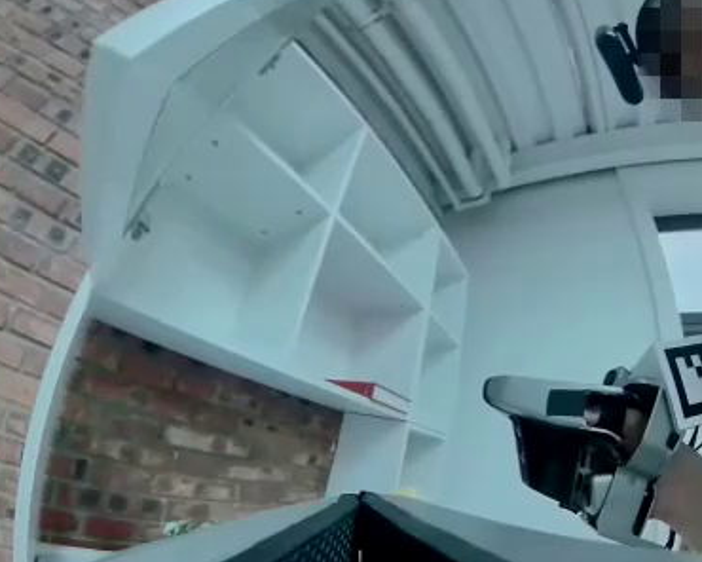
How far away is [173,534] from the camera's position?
359 millimetres

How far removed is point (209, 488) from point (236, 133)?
29.25 inches

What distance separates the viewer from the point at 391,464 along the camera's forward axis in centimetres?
61.5

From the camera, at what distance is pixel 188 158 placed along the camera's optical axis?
500 mm

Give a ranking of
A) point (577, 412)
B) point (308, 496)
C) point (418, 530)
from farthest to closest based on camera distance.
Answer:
1. point (308, 496)
2. point (577, 412)
3. point (418, 530)

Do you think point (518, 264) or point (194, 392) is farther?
point (518, 264)

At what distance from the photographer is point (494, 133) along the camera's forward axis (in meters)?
1.59

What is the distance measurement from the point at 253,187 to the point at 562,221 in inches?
59.02

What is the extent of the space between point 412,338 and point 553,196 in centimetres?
133.4

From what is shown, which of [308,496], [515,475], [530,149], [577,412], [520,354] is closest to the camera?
[577,412]

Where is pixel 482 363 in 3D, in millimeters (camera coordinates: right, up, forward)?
(592, -347, 1173)

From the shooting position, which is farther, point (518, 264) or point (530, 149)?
point (530, 149)

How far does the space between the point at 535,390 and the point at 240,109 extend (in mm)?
873

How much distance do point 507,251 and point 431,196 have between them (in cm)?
57.3

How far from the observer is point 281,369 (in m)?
0.40

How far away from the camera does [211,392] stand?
0.59 metres

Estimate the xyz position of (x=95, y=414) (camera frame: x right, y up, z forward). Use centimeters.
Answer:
(-50.2, -23.0, 40.3)

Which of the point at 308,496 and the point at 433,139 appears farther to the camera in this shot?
the point at 433,139

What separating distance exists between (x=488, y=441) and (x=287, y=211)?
3.573 ft

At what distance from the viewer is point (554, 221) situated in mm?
1356

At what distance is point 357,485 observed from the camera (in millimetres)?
632

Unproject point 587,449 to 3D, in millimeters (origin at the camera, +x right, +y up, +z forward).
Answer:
(191, -121, 163)

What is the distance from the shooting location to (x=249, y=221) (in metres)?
0.64
